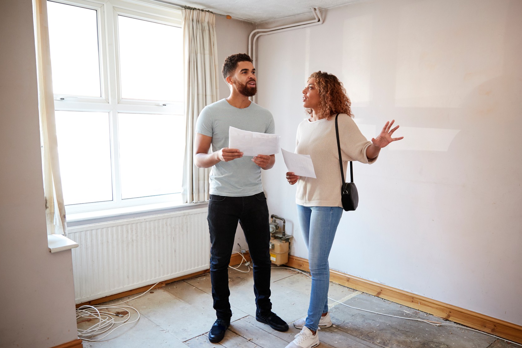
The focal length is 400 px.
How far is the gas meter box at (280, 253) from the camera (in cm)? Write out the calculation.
Endpoints: (279, 238), (279, 265)
Physical size: about 26.1 cm
Apparent size = 265 - 238 = 27 px
Distance from the camera = focal length * physical size / apparent size = 400 * 26.1 / 27 = 386.7 cm
